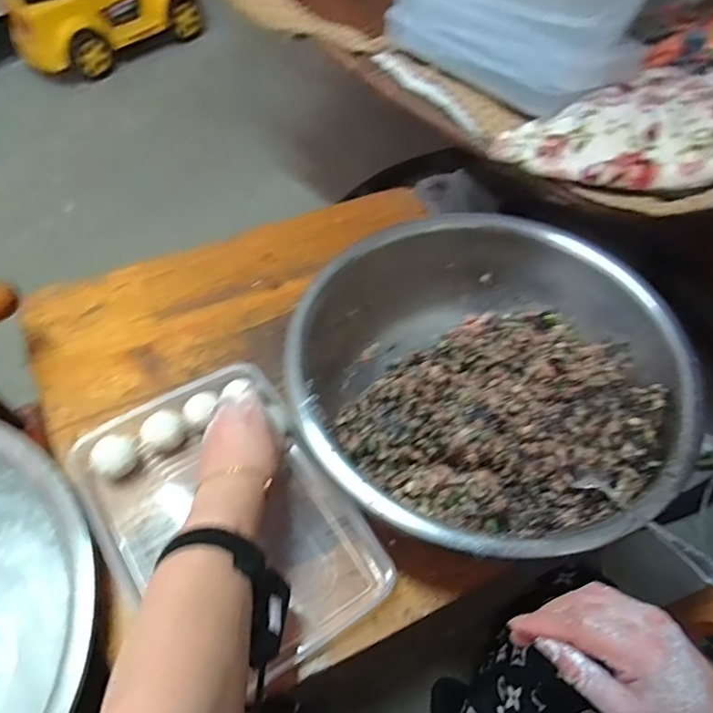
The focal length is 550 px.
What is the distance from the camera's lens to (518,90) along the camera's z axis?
2.930 feet

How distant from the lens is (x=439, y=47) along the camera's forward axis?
94.7cm

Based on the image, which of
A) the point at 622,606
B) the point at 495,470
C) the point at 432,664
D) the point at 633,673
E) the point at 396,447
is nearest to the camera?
the point at 633,673

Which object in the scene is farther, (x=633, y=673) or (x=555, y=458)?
(x=555, y=458)

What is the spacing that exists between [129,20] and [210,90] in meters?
0.430

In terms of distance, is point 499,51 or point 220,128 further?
point 220,128

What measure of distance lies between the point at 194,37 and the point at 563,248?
76.31 inches

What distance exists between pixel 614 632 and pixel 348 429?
328 mm

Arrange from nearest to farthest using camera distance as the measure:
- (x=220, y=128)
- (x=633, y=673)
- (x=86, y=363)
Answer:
1. (x=633, y=673)
2. (x=86, y=363)
3. (x=220, y=128)

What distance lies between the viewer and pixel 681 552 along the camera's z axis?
0.378m

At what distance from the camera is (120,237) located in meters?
1.635

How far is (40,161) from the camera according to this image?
1.713 meters

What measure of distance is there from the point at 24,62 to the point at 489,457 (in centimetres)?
220.1

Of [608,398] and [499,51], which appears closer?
[608,398]

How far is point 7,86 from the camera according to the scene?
1934mm

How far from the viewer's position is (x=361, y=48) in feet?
3.412

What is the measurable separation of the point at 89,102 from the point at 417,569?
74.82 inches

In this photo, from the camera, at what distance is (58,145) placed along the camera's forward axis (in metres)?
1.756

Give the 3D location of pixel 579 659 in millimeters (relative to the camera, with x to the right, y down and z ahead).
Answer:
(143, 194, 320)

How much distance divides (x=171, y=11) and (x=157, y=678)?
2299 millimetres

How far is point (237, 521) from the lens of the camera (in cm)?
37.6

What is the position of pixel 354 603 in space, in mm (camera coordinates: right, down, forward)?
(-1, 240, 495)

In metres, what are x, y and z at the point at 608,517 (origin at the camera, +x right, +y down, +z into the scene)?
(0.213, 0.138, 0.440)
